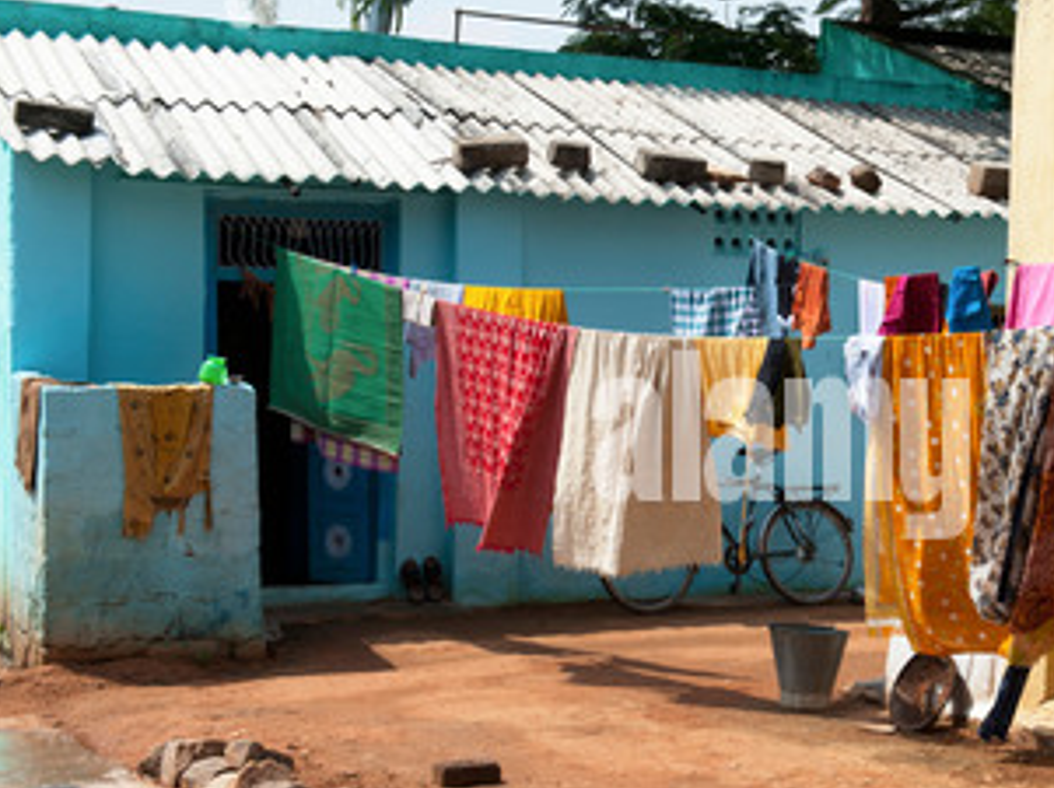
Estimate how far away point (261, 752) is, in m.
7.281
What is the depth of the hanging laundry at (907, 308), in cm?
828.9
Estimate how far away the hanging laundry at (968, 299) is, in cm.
796.5
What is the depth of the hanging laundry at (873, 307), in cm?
863.3
